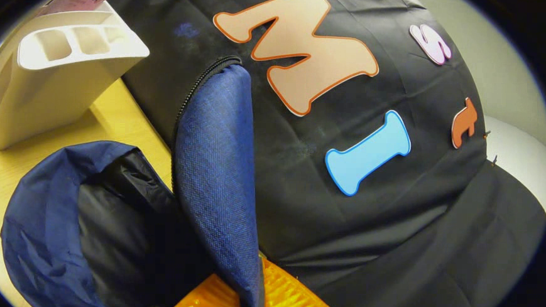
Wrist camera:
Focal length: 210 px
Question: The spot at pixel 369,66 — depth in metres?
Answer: Close to 0.470 metres.

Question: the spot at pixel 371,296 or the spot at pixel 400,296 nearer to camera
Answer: The spot at pixel 400,296 is nearer.

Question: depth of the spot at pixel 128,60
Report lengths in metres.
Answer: Approximately 0.201 metres.

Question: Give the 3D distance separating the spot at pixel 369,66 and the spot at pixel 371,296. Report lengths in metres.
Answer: roughly 0.878 metres

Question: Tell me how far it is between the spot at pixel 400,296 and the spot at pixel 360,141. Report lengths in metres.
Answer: 0.651 metres

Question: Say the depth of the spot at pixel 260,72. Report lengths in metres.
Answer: The depth is 0.475 metres.

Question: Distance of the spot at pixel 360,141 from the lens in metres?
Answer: I'd estimate 0.539 metres.

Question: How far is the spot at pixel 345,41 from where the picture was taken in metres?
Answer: About 0.445 metres from the camera.

